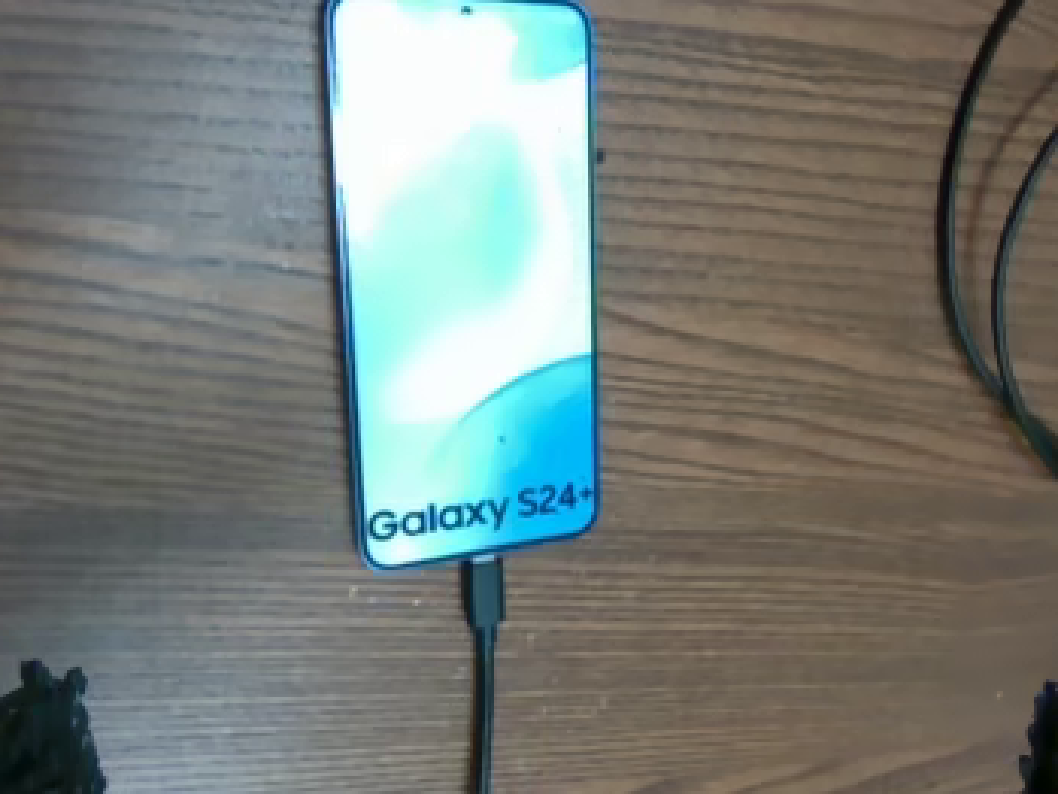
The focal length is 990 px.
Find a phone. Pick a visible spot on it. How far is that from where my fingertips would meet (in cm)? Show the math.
Where the fingertips would meet: pixel (559, 738), depth ≈ 9.5 cm
Phone: pixel (456, 68), depth ≈ 26.4 cm
Ahead = object depth − fingertip depth = 26.4 − 9.5 = 16.9 cm
Right of the fingertips ≈ -2.9 cm
Down from the fingertips ≈ -12.0 cm
Straight-line distance = √(ahead² + right² + down²) = √(16.9² + (-2.9)² + (-12.0)²) = 20.9 cm
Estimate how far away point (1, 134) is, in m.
0.230
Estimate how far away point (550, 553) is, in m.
0.312
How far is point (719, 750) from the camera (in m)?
0.356
